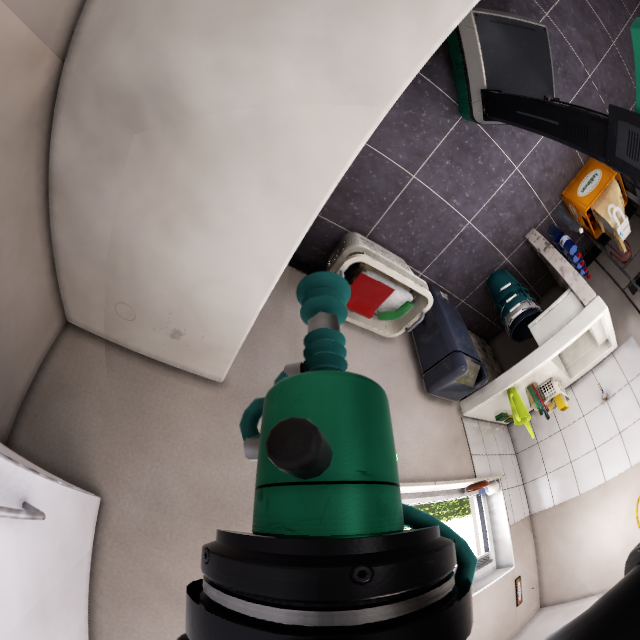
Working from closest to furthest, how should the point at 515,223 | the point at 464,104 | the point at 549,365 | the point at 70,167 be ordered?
the point at 70,167
the point at 464,104
the point at 549,365
the point at 515,223

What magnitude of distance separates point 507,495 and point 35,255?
2.399m

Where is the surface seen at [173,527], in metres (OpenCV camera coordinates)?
(-0.384, 0.544, 0.501)

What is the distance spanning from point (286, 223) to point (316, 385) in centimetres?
44.8

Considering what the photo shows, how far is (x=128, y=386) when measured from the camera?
67.7cm

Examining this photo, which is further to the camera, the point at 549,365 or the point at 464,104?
the point at 549,365

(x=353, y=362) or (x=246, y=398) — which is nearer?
(x=246, y=398)

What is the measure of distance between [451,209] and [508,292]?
63.3 cm

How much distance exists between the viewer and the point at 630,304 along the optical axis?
1.004 m

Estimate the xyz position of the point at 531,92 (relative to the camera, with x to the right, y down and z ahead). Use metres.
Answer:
(0.889, -0.956, 0.614)

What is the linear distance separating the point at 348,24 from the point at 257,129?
221 millimetres

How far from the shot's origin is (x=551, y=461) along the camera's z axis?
4.062 ft

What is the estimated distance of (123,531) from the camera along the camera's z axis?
1.370 feet

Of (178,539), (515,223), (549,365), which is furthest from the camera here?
(515,223)

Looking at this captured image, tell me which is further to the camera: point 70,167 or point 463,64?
point 463,64

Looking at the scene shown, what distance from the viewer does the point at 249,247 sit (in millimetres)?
504

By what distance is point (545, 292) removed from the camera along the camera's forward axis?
1726 millimetres

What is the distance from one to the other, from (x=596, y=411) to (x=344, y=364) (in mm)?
2143

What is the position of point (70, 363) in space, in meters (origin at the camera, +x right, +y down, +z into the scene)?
(-0.771, 0.134, 0.593)

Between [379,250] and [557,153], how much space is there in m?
1.310

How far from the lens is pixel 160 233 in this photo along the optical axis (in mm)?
468

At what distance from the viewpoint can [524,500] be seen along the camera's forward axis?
1.243 metres

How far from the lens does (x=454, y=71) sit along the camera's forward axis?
74.1 centimetres
